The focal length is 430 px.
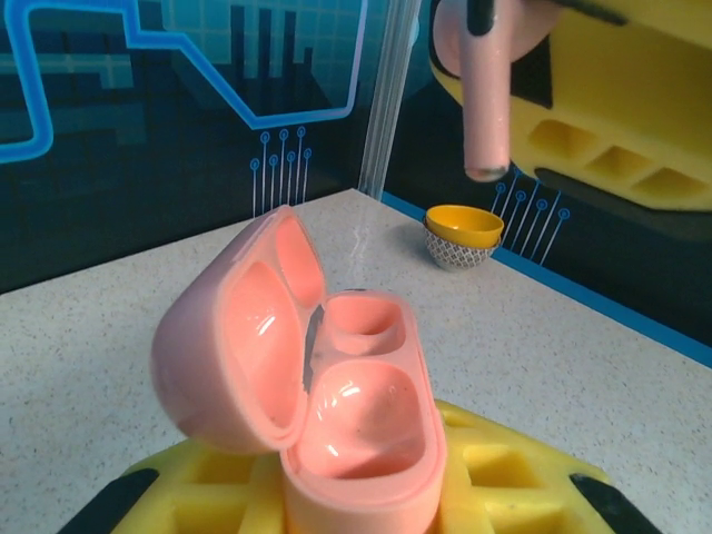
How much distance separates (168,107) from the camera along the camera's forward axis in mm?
521

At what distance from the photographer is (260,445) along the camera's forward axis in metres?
0.054

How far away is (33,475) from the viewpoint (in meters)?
0.317

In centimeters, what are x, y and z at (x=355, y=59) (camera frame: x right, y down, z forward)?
(-0.1, -34.5, 72.0)

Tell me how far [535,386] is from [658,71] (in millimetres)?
459

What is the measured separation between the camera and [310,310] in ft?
0.282

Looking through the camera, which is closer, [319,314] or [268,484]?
[268,484]

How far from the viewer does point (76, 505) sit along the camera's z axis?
0.997 feet

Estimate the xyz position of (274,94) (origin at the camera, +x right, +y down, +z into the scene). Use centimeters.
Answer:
(-11.9, -25.2, 63.0)

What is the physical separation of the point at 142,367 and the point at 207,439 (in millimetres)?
412

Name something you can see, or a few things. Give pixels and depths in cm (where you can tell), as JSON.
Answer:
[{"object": "earbud", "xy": [487, 106], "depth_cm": 5.4}, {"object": "yellow bowl", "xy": [463, 228]}, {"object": "salmon-pink rounded plastic charging case", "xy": [335, 412], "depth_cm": 6.7}]

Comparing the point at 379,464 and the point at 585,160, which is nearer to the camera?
the point at 379,464

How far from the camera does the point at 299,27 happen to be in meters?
0.610

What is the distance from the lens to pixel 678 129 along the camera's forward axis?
0.225 feet

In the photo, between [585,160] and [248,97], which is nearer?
[585,160]

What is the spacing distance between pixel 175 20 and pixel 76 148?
0.180 meters

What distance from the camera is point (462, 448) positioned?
0.067 metres

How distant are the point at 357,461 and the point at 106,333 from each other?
46.4 centimetres
